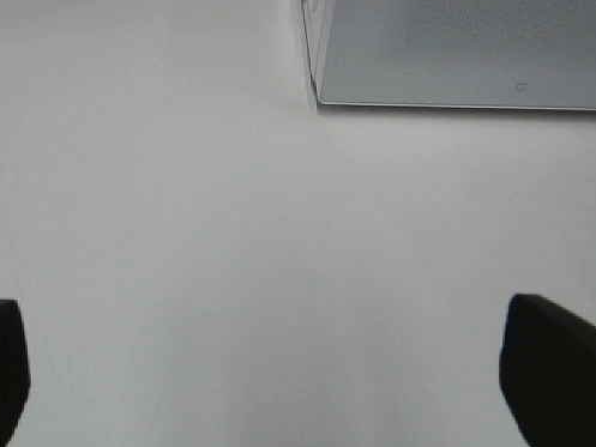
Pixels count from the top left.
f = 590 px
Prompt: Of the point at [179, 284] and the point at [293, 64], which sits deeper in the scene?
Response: the point at [293, 64]

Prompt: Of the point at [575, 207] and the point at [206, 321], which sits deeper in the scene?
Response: the point at [575, 207]

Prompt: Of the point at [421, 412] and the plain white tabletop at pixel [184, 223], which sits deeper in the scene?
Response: the plain white tabletop at pixel [184, 223]

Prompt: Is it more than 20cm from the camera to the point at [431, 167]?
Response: yes

